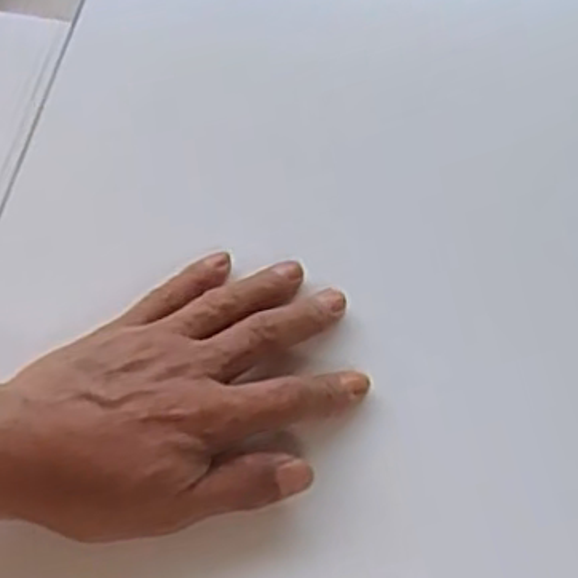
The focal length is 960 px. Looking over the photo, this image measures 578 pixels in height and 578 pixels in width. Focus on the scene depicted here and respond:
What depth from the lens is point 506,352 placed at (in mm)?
594

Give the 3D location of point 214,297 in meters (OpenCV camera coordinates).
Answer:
(-0.032, 0.004, 0.413)

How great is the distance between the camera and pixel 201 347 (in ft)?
1.301

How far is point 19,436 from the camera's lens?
13.66 inches

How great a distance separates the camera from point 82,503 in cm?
35.7

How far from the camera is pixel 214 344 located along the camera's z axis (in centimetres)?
39.8

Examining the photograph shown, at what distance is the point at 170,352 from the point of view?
15.37 inches

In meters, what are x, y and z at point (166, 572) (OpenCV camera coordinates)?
(-0.050, 0.114, 0.399)

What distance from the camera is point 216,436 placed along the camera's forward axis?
376 millimetres

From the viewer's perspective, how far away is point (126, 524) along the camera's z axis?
0.369 metres

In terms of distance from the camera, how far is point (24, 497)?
349 mm

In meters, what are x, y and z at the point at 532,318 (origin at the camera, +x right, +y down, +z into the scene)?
(0.140, 0.016, 0.593)

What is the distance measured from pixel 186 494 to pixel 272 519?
44 mm
